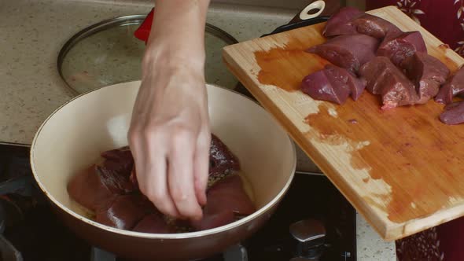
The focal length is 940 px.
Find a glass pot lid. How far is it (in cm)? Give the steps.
Pixel: (126, 54)
Opposite edges: (58, 56), (236, 42)
Span in the image = √((236 - 58)² + (56 - 42)²) = 179 px
Actual span ≈ 23.6 cm
Distance from the camera = focal length × actual span / span in the image = 940 × 23.6 / 179 = 123.9 cm
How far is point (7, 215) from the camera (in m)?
0.941
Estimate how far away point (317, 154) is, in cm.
98.3
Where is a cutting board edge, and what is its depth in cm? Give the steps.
Pixel: (314, 157)
Opposite edges: (222, 52), (388, 234)
Span in the image = √((388 - 222)² + (234 - 52)²) = 246 px
Actual span ≈ 25.3 cm
Distance from the camera = focal length × actual span / span in the image = 940 × 25.3 / 246 = 96.7 cm
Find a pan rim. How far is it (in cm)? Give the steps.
Pixel: (164, 236)
Opposite edges: (32, 172), (285, 193)
Span in the image = √((285 - 32)² + (193 - 172)²) = 254 px
Actual span ≈ 23.3 cm
Distance from the camera = focal length × actual span / span in the image = 940 × 23.3 / 254 = 86.2 cm
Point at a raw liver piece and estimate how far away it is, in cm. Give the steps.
Pixel: (348, 50)
Opposite edges: (307, 51), (377, 48)
Span in the image = √((377 - 307)² + (51 - 48)²) = 70 px
Actual span ≈ 8.1 cm
Distance from the camera = focal length × actual span / span in the image = 940 × 8.1 / 70 = 108.8 cm
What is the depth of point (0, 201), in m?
0.940
